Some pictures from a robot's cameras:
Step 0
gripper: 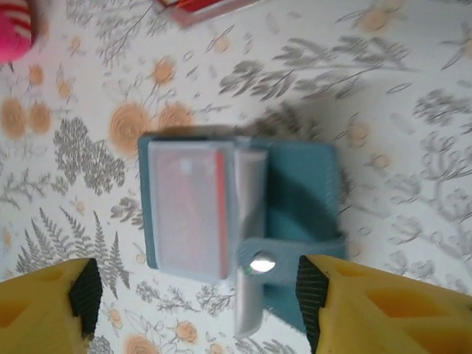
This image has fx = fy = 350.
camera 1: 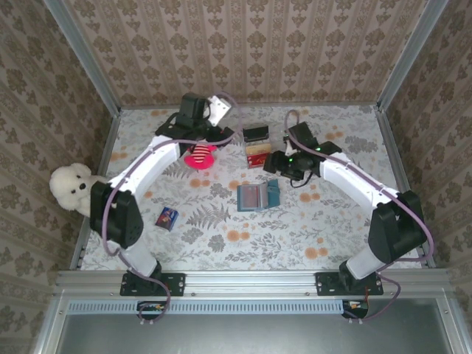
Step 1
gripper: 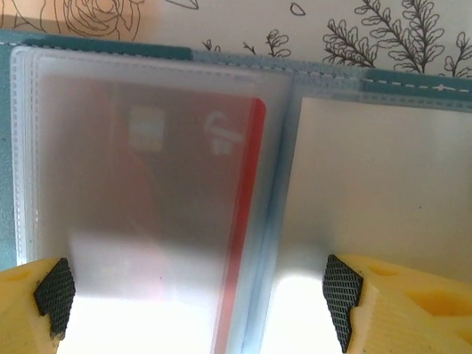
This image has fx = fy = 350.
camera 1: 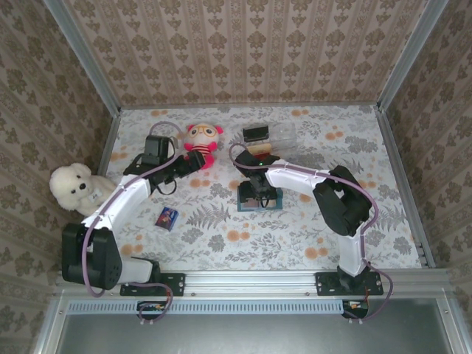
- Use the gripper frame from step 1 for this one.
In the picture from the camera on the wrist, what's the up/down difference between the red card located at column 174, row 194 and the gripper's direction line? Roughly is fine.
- 1 inch up.
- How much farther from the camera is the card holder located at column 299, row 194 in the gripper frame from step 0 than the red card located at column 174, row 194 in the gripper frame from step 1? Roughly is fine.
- 3 inches.
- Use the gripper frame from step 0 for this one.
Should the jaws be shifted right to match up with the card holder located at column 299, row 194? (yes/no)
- Yes.
